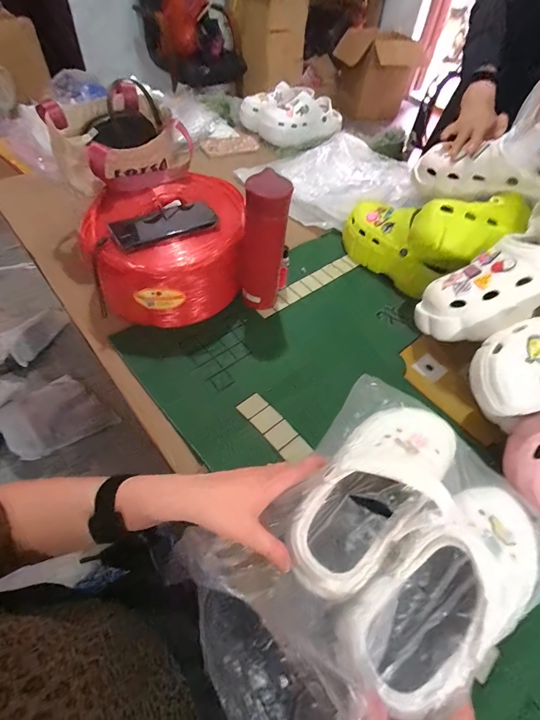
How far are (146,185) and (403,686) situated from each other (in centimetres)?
75.4

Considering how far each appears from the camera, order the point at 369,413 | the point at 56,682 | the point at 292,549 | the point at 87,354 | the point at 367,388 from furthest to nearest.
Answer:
the point at 87,354 → the point at 367,388 → the point at 369,413 → the point at 292,549 → the point at 56,682

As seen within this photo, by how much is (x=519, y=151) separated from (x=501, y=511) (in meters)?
0.523

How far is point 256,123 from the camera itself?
1.073 m

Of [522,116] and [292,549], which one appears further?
[522,116]

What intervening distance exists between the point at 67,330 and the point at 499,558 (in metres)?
1.473

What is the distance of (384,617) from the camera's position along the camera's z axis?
0.942 feet

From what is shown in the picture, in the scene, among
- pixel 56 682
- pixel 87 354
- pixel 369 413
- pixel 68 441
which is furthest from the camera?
pixel 87 354

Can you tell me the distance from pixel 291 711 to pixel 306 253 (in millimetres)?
711

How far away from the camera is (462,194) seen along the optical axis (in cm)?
62.1

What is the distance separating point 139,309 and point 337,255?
1.421ft

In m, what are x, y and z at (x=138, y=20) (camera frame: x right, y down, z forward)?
(-0.684, -1.769, 1.868)

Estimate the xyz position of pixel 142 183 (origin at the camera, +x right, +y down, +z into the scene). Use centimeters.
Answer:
(-22.8, -31.5, 64.1)

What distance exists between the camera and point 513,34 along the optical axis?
2.386ft

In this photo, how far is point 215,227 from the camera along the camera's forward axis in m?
0.576

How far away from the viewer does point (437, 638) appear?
29.2 cm

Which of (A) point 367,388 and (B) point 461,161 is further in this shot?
(B) point 461,161

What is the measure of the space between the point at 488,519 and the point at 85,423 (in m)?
1.191

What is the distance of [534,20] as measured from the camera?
2.363 feet

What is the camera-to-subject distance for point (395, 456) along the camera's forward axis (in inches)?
14.54

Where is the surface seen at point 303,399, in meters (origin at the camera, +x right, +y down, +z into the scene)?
(0.052, 0.060, 0.549)

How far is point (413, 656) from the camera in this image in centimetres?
29.2

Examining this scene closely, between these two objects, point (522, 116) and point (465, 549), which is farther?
point (522, 116)
